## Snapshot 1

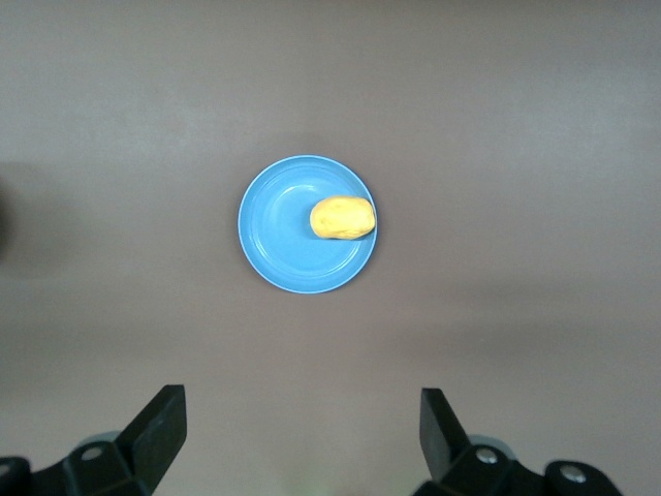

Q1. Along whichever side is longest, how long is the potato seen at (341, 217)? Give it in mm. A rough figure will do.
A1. 90

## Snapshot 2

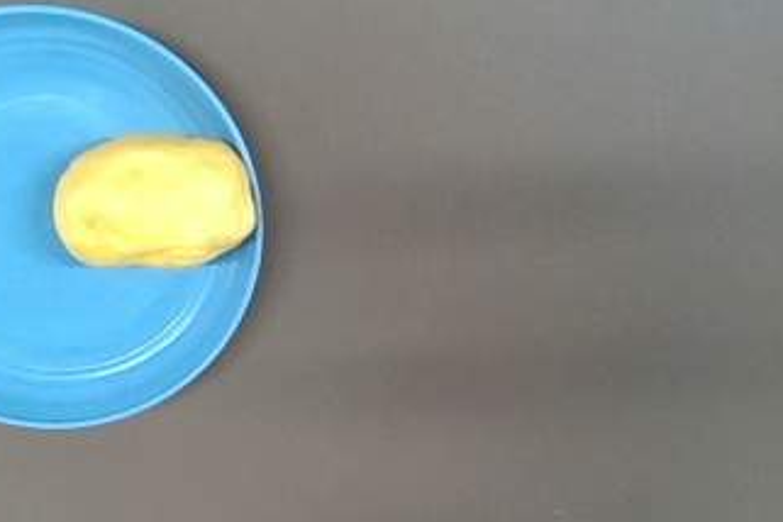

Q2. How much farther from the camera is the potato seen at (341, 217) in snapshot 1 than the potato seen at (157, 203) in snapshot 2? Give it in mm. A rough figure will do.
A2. 136

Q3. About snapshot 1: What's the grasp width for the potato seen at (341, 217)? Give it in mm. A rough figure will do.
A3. 59

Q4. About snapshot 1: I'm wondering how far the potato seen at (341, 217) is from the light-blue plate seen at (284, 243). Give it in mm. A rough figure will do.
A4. 101

